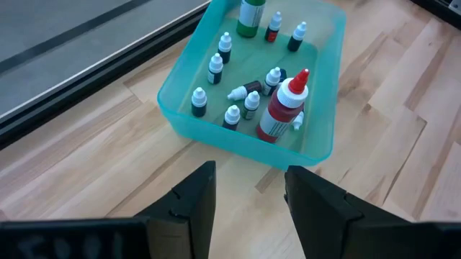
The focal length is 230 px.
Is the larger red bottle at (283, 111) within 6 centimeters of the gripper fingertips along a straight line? no
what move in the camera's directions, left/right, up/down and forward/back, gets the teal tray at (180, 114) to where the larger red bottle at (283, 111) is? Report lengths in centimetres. right by 10.3; up by 0.3; forward by 0.4
